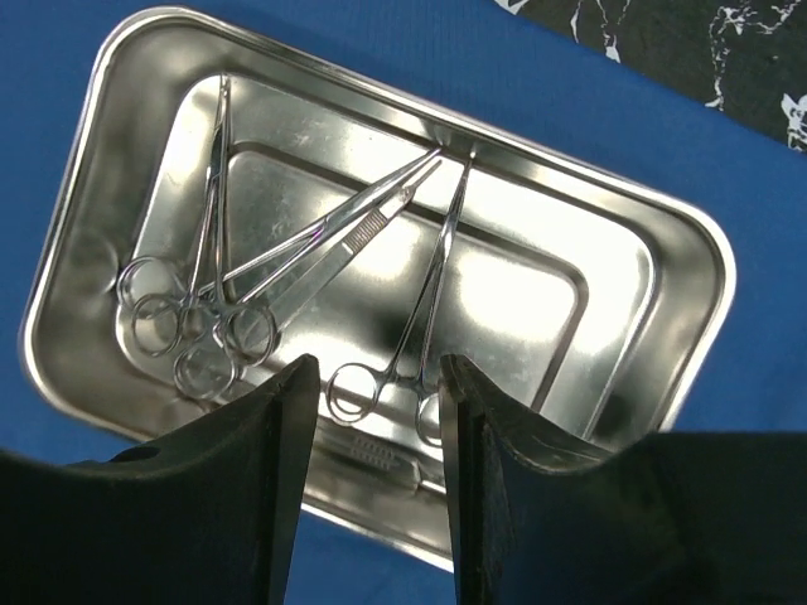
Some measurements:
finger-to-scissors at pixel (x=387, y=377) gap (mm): 78
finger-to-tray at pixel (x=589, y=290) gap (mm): 114
